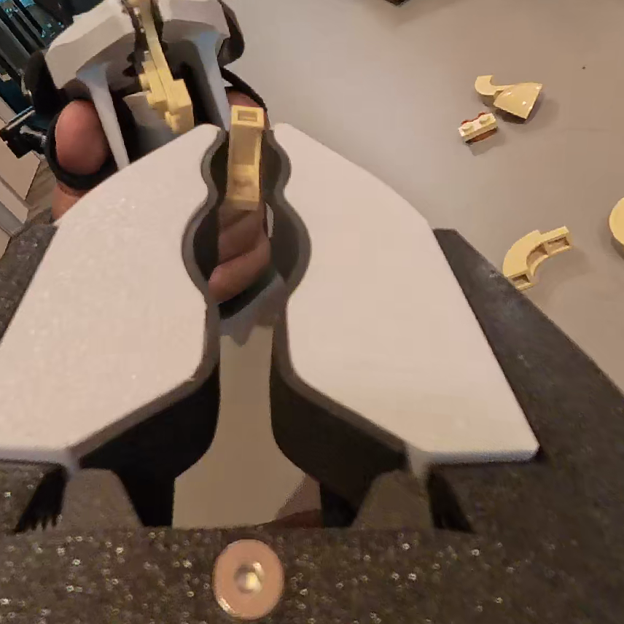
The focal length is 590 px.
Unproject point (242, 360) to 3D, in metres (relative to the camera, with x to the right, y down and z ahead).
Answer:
(-0.032, 0.016, 0.255)

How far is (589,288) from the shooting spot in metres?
0.196

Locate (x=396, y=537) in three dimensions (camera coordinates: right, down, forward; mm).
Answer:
(7, 19, 60)

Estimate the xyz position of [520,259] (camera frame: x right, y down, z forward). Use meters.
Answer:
(0.067, -0.021, 0.205)

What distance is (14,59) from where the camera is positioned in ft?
5.341

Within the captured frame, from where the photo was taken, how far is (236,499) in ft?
0.701

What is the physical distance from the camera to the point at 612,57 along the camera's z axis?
0.256 meters

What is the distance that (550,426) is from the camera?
7.5 centimetres

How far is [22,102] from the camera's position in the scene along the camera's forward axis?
385.5 centimetres

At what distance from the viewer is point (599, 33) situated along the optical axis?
272 mm

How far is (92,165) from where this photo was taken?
198 millimetres

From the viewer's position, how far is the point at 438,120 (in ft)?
0.964
